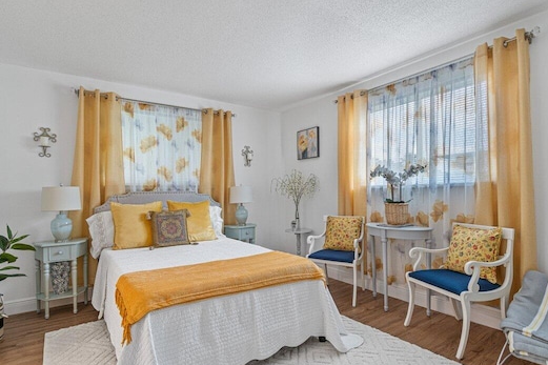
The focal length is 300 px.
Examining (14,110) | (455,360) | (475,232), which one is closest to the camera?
(455,360)

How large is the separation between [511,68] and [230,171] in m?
3.43

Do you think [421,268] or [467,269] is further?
[421,268]

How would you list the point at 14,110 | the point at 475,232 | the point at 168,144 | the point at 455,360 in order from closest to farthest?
the point at 455,360
the point at 475,232
the point at 14,110
the point at 168,144

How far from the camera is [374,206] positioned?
3.79 m

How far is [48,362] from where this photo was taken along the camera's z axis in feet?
7.12

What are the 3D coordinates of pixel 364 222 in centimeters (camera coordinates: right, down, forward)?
(110, 50, 367)

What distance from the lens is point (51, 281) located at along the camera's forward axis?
3126 mm

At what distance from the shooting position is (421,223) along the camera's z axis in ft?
11.0

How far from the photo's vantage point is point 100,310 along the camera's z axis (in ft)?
9.16

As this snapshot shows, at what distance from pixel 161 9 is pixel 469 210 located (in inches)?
127

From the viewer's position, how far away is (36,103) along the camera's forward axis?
339 cm

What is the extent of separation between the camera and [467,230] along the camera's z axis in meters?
2.75

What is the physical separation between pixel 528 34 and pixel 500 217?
1.53 meters

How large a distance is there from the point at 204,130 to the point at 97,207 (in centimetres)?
178

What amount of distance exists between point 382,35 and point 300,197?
103 inches

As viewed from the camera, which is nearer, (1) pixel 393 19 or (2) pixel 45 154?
(1) pixel 393 19

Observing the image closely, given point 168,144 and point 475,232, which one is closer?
point 475,232

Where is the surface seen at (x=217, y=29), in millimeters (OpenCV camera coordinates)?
(-491, -1303, 2650)

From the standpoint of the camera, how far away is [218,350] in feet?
6.21

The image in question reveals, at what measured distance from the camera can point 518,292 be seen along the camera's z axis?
240 centimetres

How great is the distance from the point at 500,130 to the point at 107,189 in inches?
163

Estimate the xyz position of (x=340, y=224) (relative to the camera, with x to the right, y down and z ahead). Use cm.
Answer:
(82, 53, 376)
